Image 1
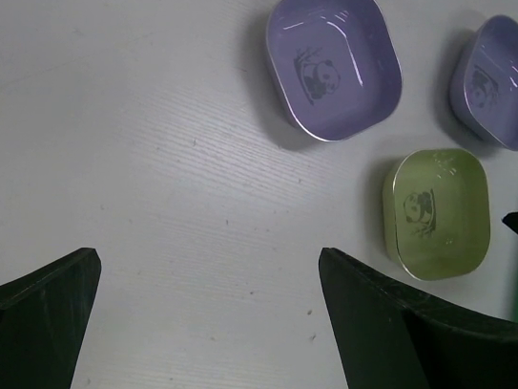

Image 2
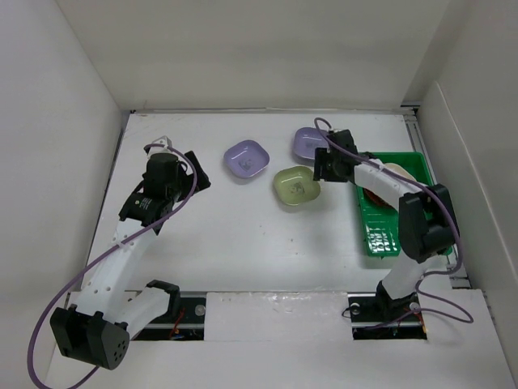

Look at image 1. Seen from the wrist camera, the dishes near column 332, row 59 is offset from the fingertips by 0.12 m right.
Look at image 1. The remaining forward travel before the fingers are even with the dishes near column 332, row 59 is 0.29 m.
